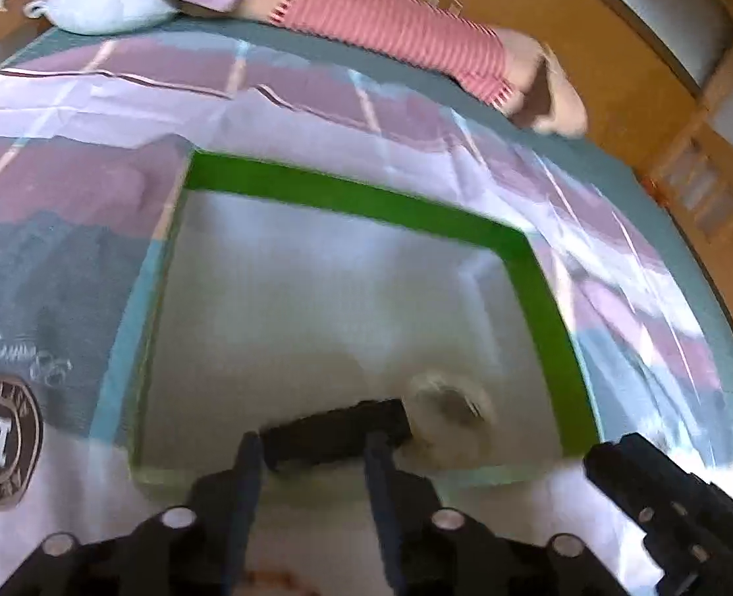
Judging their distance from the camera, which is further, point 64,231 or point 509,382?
point 509,382

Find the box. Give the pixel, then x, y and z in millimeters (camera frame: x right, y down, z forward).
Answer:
(350, 194), at (-10, -74, 286)

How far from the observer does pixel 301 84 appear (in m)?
0.517

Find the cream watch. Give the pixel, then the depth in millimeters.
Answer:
(448, 396), 250 millimeters

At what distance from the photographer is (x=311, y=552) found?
0.617 ft

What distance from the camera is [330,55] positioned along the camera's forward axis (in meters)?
0.669

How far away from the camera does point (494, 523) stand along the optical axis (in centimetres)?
24.2

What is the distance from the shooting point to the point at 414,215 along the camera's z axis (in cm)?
31.0

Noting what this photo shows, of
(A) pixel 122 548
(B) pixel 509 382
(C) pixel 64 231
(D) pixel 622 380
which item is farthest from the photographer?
(D) pixel 622 380

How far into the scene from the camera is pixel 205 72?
462 mm

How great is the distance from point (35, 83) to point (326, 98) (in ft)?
1.311

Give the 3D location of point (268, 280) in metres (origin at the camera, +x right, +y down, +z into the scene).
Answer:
(-0.070, -0.013, 0.287)

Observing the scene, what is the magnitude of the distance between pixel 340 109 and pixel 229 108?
6.69 inches

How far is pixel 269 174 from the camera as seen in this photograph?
10.31 inches

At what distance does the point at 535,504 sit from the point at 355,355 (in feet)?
0.603

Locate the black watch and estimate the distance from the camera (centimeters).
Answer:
(333, 431), 17.5 centimeters

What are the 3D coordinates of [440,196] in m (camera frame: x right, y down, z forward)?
(0.090, -0.121, 0.467)

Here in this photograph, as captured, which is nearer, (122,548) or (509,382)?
(122,548)

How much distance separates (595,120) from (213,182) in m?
1.427

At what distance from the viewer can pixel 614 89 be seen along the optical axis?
1080mm

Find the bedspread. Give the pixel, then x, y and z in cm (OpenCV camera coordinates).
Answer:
(2, 264), at (-25.3, -3.3, 20.0)
